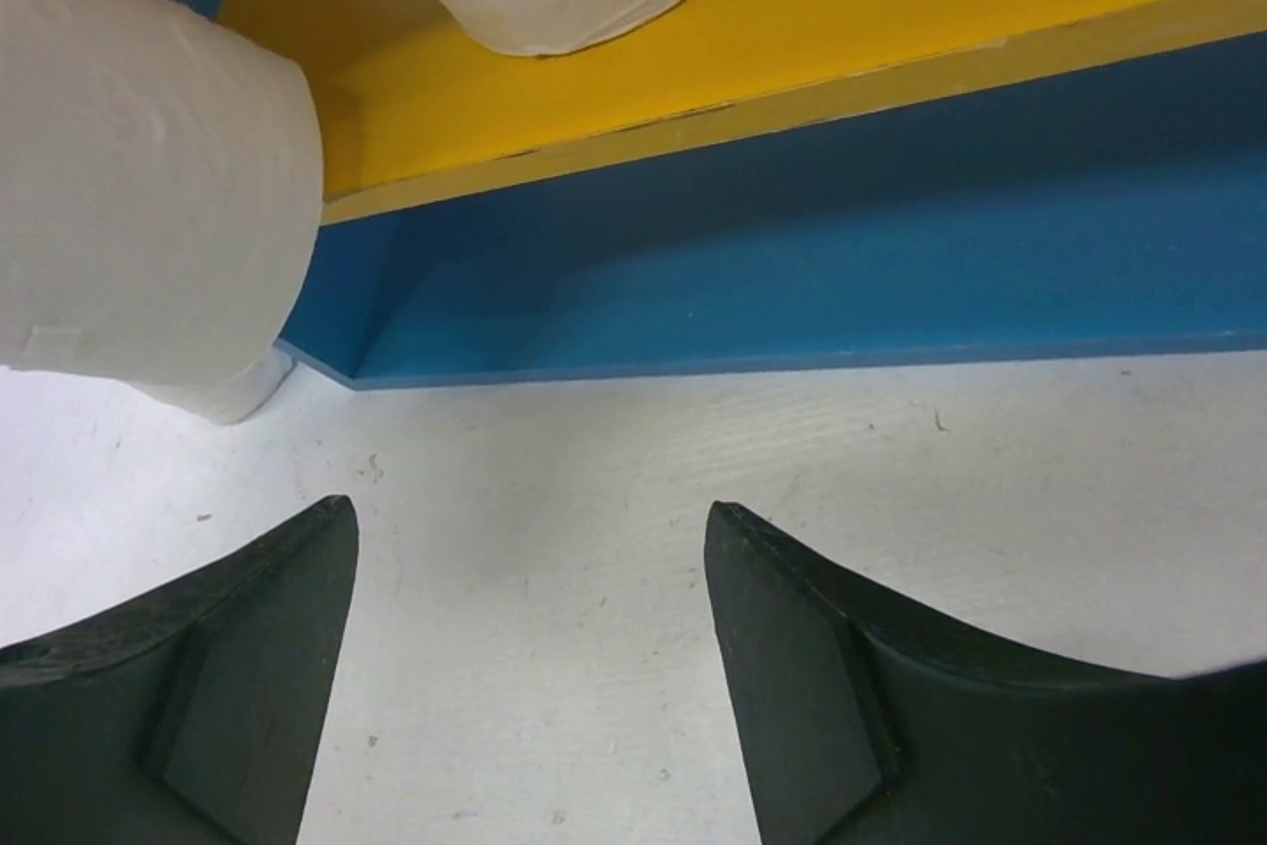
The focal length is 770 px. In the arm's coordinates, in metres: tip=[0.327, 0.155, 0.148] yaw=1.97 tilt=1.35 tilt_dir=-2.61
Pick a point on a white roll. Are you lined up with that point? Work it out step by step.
White roll: at (65, 176)
Where the gripper would land if lowered straight down: (746, 629)
Offset right in the picture ≈ -0.083 m
Offset up in the picture ≈ 0.074 m
Picture right, in the arm's axes = (cos(yaw), sin(yaw)) = (cos(1.97), sin(1.97)) = (-0.389, 0.921)
Picture up, in the arm's axes = (-sin(yaw), cos(yaw)) = (-0.921, -0.389)
Move = offset right × picture right + offset up × picture up = -0.083 × (-0.389, 0.921) + 0.074 × (-0.921, -0.389) = (-0.036, -0.105) m
Target = tip + move = (0.327, 0.155) + (-0.036, -0.105) = (0.291, 0.050) m
Distance to move = √((-0.036)² + (-0.105)²) = 0.111 m
Lined up (within 0.02 m)? 0.111 ≥ 0.02, so no
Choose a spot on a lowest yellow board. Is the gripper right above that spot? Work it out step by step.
Lowest yellow board: at (454, 122)
Where the gripper would land if lowered straight down: (746, 629)
Offset right in the picture ≈ -0.029 m
Offset up in the picture ≈ 0.122 m
Picture right, in the arm's axes = (cos(yaw), sin(yaw)) = (cos(1.97), sin(1.97)) = (-0.389, 0.921)
Picture up, in the arm's axes = (-sin(yaw), cos(yaw)) = (-0.921, -0.389)
Move = offset right × picture right + offset up × picture up = -0.029 × (-0.389, 0.921) + 0.122 × (-0.921, -0.389) = (-0.101, -0.074) m
Target = tip + move = (0.327, 0.155) + (-0.101, -0.074) = (0.226, 0.081) m
Distance to move = √((-0.101)² + (-0.074)²) = 0.125 m
Lined up (within 0.02 m)? 0.125 ≥ 0.02, so no
